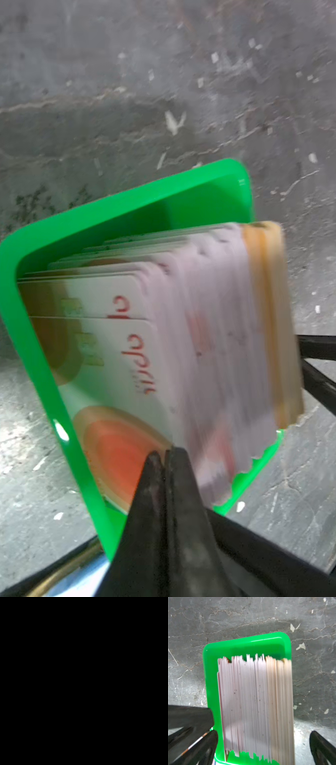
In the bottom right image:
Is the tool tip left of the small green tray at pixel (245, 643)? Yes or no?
no
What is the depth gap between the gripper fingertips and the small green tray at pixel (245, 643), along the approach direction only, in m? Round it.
around 0.04 m
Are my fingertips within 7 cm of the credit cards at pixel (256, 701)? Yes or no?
yes
